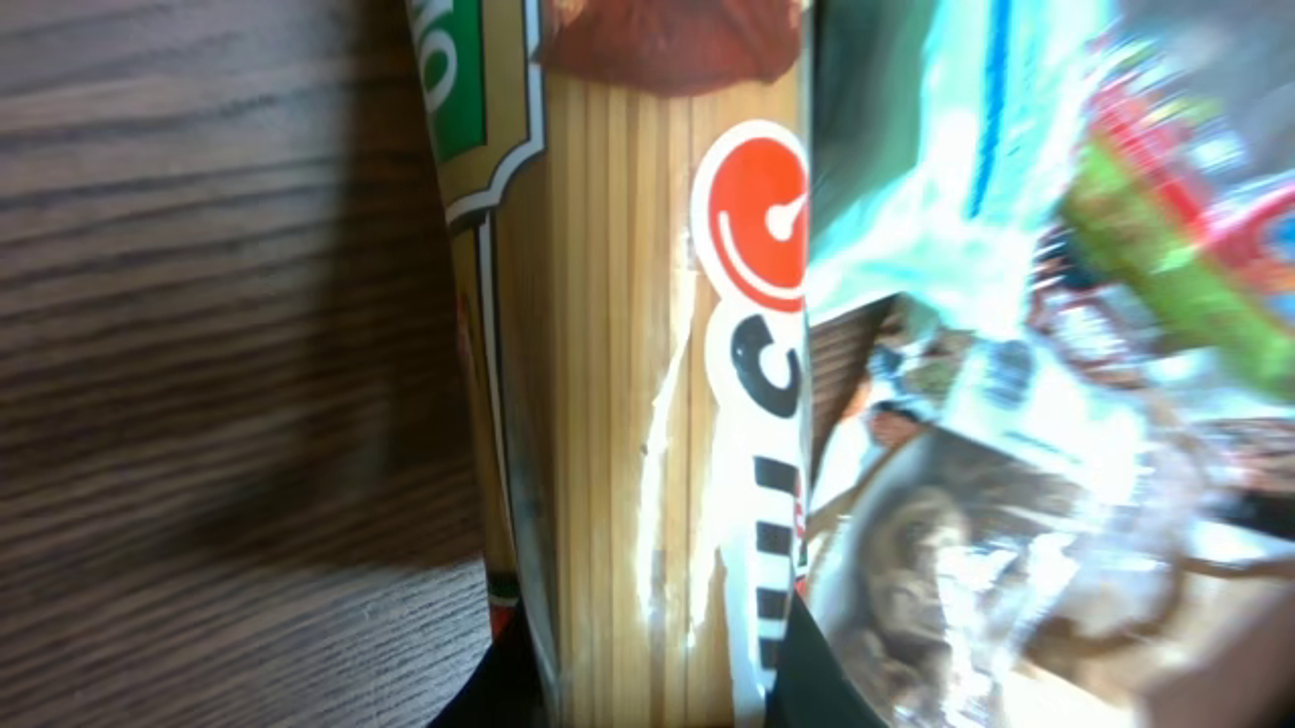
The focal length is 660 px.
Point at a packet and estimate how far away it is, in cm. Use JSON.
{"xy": [618, 104], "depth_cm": 6.2}
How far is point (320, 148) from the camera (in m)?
0.125
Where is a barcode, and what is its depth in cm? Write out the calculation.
Location: (1008, 360)
Endpoints: (1004, 409), (1013, 341)
Apparent span = √((1013 − 1004)² + (409 − 341)²) = 69 px
Real span ≈ 1.9 cm
Depth = focal length × real span ÷ apparent span = 660 × 1.9 ÷ 69 = 18.2 cm
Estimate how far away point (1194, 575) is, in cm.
19.3
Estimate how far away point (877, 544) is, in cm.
18.2
